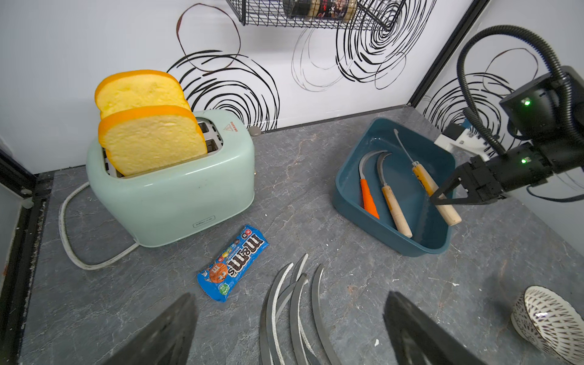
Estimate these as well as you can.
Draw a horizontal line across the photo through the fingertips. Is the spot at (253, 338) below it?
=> yes
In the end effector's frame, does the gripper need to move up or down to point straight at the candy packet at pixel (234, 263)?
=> down
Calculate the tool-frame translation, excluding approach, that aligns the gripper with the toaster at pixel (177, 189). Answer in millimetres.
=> left: 156mm, down: 47mm
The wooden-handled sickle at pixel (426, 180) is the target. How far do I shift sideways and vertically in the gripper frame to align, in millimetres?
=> right: 279mm, down: 94mm
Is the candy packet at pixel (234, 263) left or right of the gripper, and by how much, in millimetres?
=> left: 99mm
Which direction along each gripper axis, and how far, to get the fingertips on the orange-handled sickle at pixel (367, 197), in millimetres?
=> right: 186mm, down: 160mm, forward: 360mm
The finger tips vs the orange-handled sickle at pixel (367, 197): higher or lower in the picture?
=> lower
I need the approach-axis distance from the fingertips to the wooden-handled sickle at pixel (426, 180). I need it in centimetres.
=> 31.2cm
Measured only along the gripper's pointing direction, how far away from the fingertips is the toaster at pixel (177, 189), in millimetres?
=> 187mm
